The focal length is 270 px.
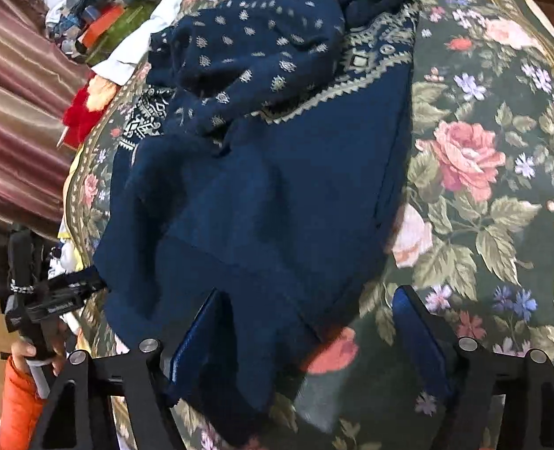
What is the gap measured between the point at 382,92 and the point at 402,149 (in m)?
0.05

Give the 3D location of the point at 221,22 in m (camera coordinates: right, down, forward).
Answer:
(-0.059, -0.193, 0.204)

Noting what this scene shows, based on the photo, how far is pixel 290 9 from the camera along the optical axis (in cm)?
20.9

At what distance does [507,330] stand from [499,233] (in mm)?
52

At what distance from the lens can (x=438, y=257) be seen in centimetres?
12.0

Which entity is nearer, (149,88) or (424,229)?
(424,229)

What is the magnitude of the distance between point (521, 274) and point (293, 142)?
6.31 inches

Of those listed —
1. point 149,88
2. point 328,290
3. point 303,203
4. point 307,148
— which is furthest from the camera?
point 149,88

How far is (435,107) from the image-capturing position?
15.0 centimetres

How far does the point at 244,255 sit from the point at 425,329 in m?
0.09

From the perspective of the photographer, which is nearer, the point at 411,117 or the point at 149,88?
the point at 411,117

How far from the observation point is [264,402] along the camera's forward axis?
0.10 m

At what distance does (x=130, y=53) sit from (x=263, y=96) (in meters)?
0.68

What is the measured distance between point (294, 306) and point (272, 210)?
49 millimetres

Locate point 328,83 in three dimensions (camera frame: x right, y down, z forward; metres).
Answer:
(0.038, -0.109, 0.186)

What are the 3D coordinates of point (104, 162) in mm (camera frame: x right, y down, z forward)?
(-292, -100, 380)

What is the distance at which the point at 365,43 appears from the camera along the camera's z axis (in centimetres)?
19.2

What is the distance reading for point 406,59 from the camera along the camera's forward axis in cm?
16.1

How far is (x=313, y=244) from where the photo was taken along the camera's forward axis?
0.409 ft

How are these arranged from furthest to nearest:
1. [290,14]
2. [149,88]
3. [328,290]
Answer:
[149,88], [290,14], [328,290]

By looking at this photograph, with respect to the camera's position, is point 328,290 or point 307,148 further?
point 307,148

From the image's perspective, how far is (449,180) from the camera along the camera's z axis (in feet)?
0.43

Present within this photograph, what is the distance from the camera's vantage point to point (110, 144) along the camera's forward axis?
0.39 meters
